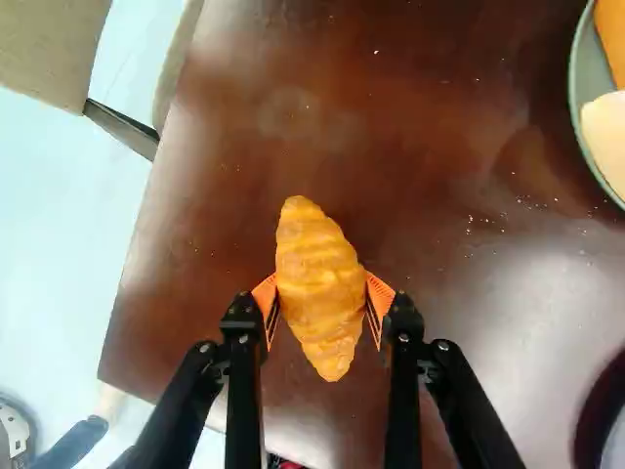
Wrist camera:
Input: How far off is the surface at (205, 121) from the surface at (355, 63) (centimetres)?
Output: Roughly 14.5 centimetres
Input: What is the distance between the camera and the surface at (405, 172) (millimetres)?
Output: Roughly 208 millimetres
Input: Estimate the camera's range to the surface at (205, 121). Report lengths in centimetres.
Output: Roughly 21.4 centimetres
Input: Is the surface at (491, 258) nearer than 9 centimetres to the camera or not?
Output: No
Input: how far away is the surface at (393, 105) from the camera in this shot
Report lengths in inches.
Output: Roughly 8.0 inches
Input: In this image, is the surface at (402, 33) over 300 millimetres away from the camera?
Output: No
